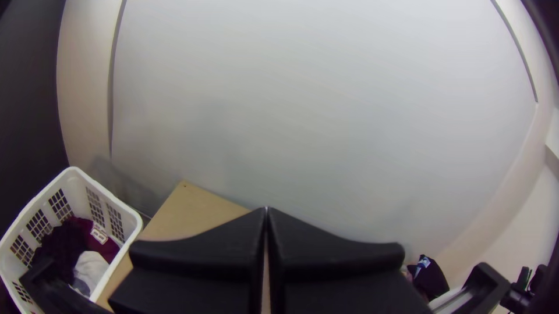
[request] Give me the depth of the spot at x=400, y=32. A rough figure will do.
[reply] I'd estimate 36 centimetres.
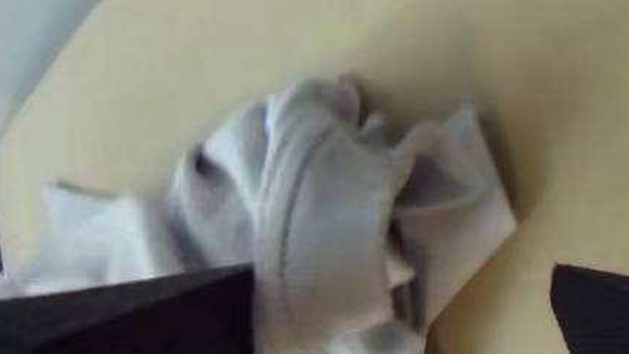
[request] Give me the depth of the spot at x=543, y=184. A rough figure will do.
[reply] I'd estimate 17 centimetres.
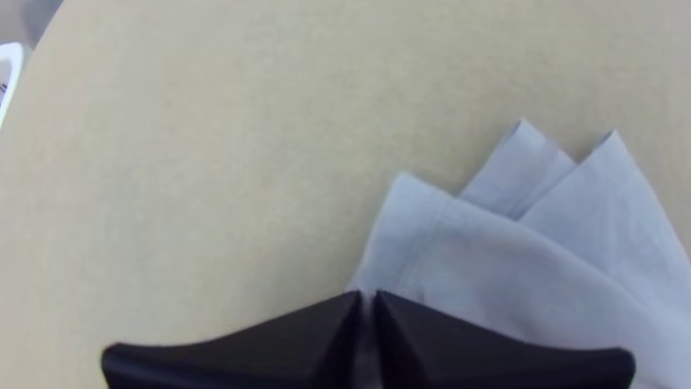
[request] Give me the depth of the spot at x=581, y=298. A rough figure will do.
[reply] I'd estimate 12 centimetres.
